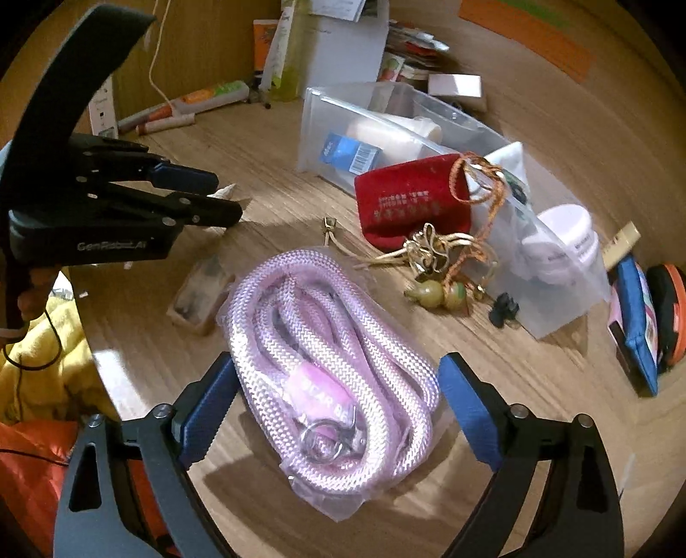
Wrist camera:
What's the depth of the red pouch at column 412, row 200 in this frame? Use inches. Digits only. 6.0
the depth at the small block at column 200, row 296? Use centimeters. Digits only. 12.5
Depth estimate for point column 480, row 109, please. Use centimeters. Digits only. 27.2
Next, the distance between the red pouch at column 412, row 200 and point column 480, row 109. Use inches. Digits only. 10.9
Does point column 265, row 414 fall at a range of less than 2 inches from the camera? nope
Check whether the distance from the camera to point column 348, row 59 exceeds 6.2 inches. yep
